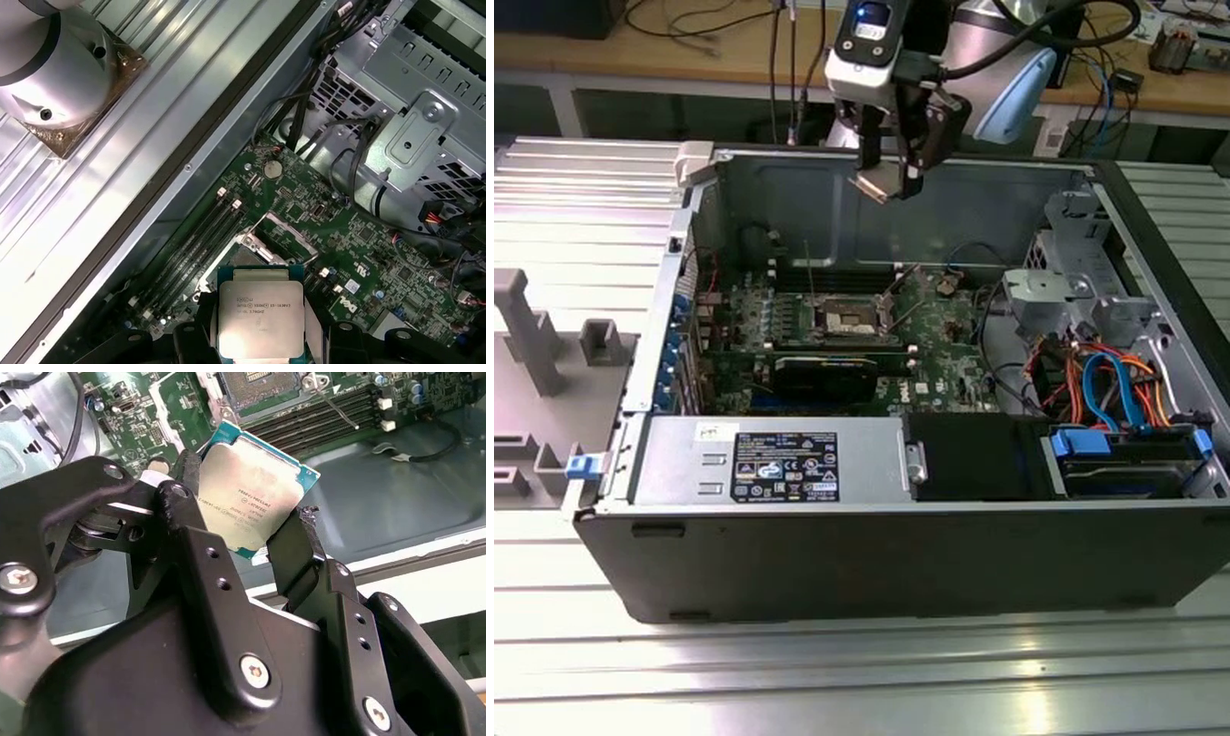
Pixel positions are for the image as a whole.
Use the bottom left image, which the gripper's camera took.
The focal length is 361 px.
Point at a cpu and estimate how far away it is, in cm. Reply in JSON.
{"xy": [254, 493], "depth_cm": 14.7}
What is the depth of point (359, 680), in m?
0.07
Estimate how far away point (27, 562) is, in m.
0.07
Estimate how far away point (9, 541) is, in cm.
6.8
